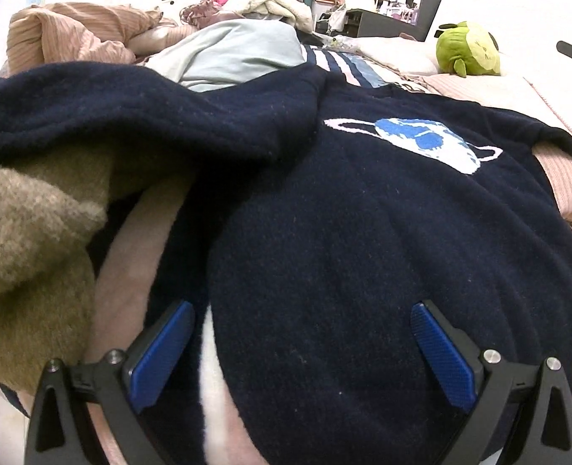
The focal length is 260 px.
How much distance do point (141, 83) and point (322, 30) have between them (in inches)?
90.56

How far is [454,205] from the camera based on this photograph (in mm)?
167

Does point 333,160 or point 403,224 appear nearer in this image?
point 403,224

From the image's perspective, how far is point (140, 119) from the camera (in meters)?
0.08

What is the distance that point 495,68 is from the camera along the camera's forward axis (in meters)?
0.51

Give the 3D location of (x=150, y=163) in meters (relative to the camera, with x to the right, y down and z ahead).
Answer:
(-0.085, -0.042, 0.141)

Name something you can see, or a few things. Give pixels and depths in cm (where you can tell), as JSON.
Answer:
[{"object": "green plush toy", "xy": [469, 48], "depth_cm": 47.3}, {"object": "light blue garment", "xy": [237, 52], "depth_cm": 31.0}, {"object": "navy sweater", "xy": [347, 237], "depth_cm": 13.5}, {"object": "tan fuzzy garment", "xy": [27, 246]}, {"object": "brown quilt", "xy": [73, 35]}]

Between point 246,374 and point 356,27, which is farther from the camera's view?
point 356,27

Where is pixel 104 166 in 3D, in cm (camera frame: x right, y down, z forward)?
(-7.9, -2.7, 8.8)

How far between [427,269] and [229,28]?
444 millimetres

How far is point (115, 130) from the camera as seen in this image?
7.8cm

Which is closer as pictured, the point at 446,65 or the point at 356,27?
the point at 446,65

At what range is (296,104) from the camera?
213mm

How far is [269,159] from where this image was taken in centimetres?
15.5

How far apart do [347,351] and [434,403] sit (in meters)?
0.05

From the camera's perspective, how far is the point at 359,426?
0.07m

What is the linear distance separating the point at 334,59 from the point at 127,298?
93.7 cm

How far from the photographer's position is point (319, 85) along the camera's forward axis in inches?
12.10
